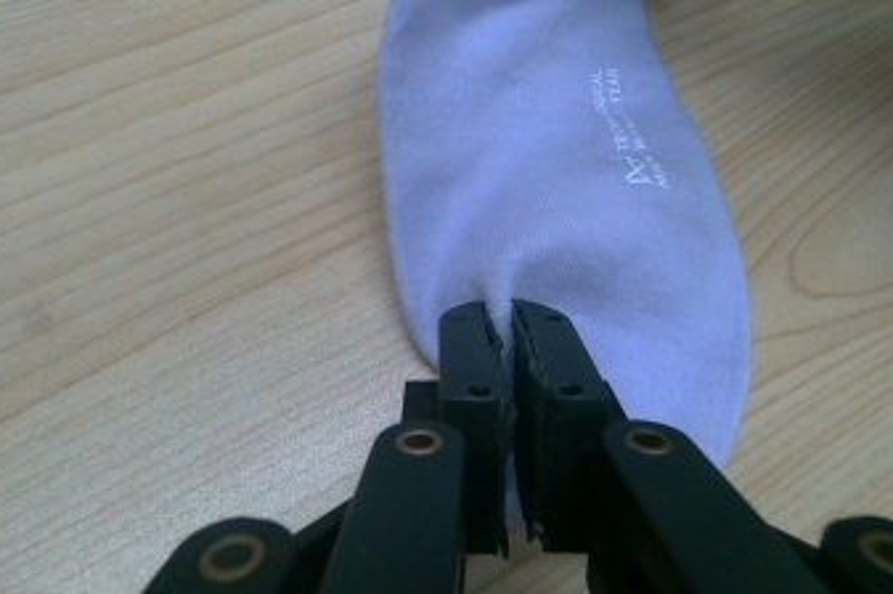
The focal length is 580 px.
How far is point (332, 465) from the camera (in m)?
0.107
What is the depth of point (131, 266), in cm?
11.8
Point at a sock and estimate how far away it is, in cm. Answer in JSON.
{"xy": [555, 200], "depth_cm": 10.4}
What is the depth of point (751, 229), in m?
0.134
